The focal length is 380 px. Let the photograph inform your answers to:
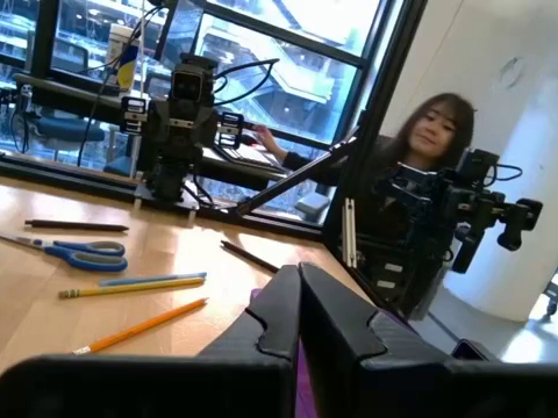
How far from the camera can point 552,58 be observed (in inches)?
102.74

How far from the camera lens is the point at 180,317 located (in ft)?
1.404

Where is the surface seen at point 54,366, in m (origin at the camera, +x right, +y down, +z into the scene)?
(-0.021, 0.015, 0.033)

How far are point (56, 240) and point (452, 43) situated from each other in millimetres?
2814

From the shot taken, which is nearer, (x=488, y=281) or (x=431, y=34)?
(x=431, y=34)

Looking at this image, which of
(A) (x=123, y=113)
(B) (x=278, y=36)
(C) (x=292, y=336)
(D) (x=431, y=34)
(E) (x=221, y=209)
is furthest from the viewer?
(B) (x=278, y=36)

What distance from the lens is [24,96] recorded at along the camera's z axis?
1006 millimetres

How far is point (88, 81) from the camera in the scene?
1.025 metres

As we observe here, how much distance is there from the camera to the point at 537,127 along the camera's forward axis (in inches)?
106.96

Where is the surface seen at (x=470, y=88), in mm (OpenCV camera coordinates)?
(1315, -831, 2696)

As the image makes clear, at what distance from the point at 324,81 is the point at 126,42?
232.6 centimetres

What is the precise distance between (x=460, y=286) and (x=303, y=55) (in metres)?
2.373

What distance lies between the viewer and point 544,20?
2556 millimetres

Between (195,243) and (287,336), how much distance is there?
1.961 ft

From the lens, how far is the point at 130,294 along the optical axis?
43.7cm

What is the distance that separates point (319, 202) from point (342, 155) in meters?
0.153

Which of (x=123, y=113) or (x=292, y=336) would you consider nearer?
(x=292, y=336)

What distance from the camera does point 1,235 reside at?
0.460 metres

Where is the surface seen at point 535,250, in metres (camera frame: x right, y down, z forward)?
(1.929, 0.313, 2.964)

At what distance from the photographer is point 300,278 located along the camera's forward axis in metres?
0.092

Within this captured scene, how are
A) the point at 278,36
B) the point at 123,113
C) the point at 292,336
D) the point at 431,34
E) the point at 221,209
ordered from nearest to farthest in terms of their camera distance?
the point at 292,336 < the point at 123,113 < the point at 221,209 < the point at 431,34 < the point at 278,36

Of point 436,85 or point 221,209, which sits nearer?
point 221,209

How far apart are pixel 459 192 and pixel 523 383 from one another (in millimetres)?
825
